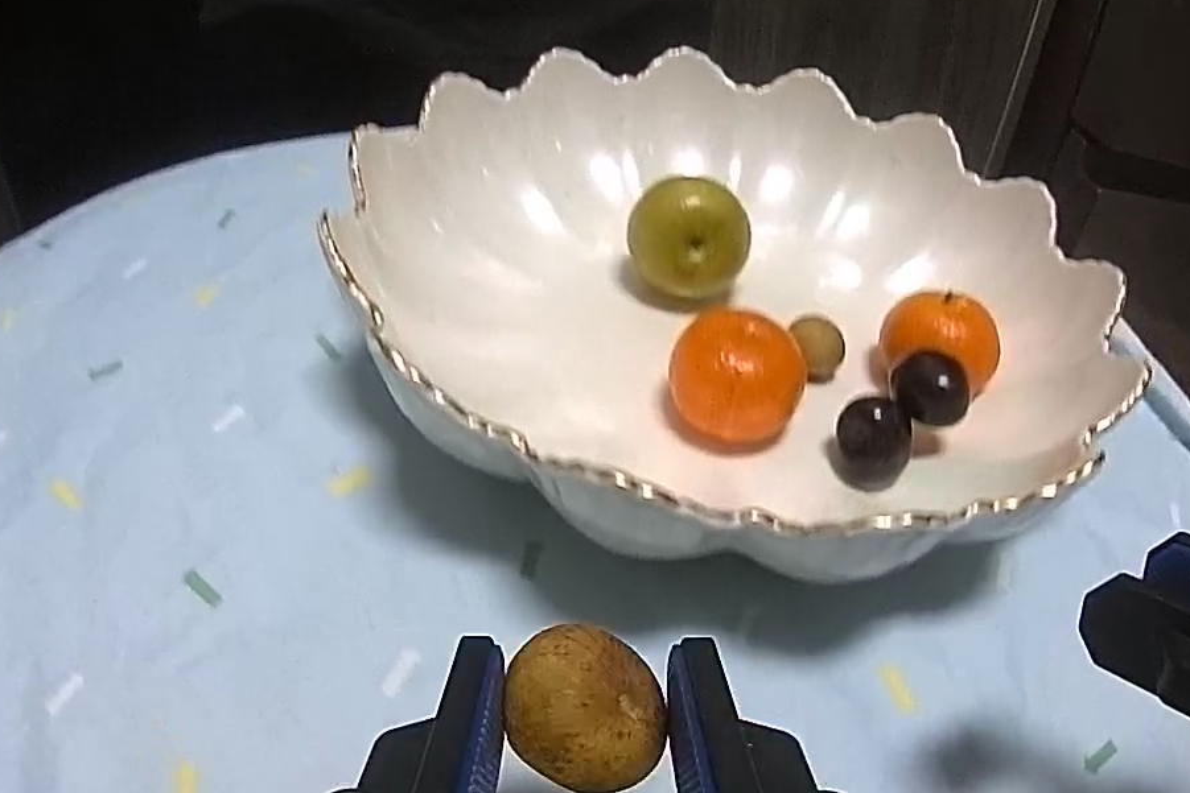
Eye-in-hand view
Query: Compared with the pale blue confetti-print cloth near x=209, y=568, is the tan fruit near x=583, y=698 on the right or the left in the picture?
(A) right (B) left
Result: (A) right
Query: To get to the green fruit near x=686, y=234, what vertical direction in the photo does the tan fruit near x=583, y=698 need to move in?
(A) down (B) up
Result: (B) up
Query: is the green fruit near x=686, y=234 left or right of the pale blue confetti-print cloth near x=209, y=568 in this picture?
(A) left (B) right
Result: (B) right
Query: Tell me the move, in the camera's own directions (left/right, up/down, forward/back), that brings the tan fruit near x=583, y=698 to where the scalloped white bowl near x=517, y=347 is.
(A) 0.9 inches left, 2.9 inches up, 6.9 inches forward (B) 0.9 inches left, 2.9 inches down, 6.9 inches forward (C) 0.9 inches right, 2.9 inches up, 6.9 inches forward (D) 0.9 inches right, 2.9 inches down, 6.9 inches forward
Result: (A) 0.9 inches left, 2.9 inches up, 6.9 inches forward
Query: Look at the tan fruit near x=583, y=698. Is the pale blue confetti-print cloth near x=209, y=568 farther from the camera than that, or closer?
(A) closer (B) farther
Result: (B) farther
Query: Please say whether the green fruit near x=686, y=234 is too wide for gripper fingers that open to 4 inches.
(A) No (B) Yes
Result: (A) No
Query: in the photo, does the scalloped white bowl near x=517, y=347 have to go down or up to get to the pale blue confetti-print cloth near x=209, y=568?
(A) up (B) down
Result: (B) down
